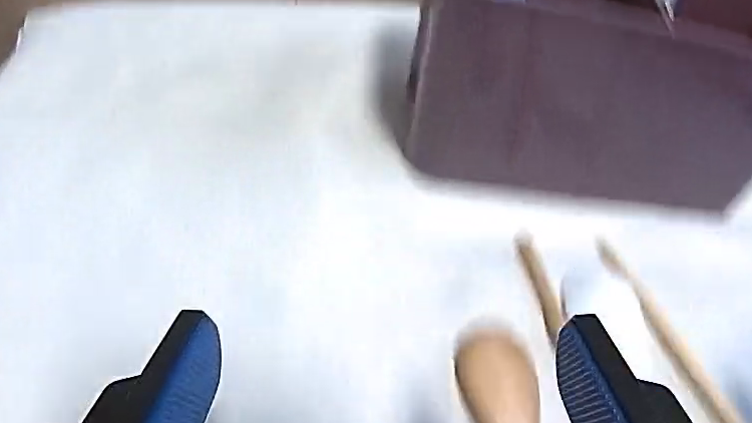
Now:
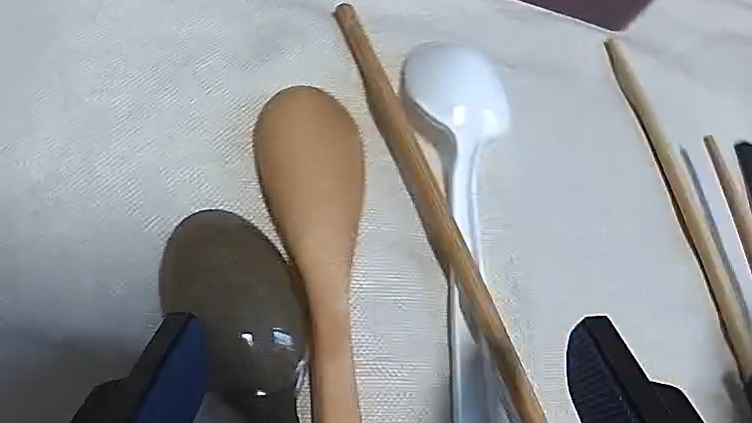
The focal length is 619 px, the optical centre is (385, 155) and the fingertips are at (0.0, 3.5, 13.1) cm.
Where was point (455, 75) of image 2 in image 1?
[603, 297]
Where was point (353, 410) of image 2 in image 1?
out of view
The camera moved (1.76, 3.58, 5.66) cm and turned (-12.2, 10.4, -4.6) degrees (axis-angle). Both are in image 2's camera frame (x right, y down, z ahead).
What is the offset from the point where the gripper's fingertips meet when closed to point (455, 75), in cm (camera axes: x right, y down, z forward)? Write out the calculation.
Same point in image 1: (603, 297)
Lens distortion: too large to triangulate
Estimated depth ≈ 18.5 cm
Right of the camera = (x − centre x) × depth ÷ focal length = (455 − 385) × 18.5 ÷ 619 = 2.1 cm
Down from the camera = (y − centre y) × depth ÷ focal length = (75 − 155) × 18.5 ÷ 619 = -2.4 cm
From the fingertips = (right, down, depth) − fingertips = (2.1, -2.4, 18.5) − (0.0, 3.5, 13.1) = (2.1, -5.9, 5.4) cm
If I closed now, would that point be between the fingertips? no
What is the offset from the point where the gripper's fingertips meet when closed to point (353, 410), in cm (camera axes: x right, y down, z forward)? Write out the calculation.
Same point in image 1: out of view, so can't triangulate
Estimated depth ≈ 13.0 cm
Right of the camera ≈ -0.7 cm
Down from the camera ≈ 5.7 cm
From the fingertips = (right, down, depth) − fingertips = (-0.7, 5.7, 13.0) − (0.0, 3.5, 13.1) = (-0.7, 2.2, -0.1) cm
If I closed now, would that point be between the fingertips? no
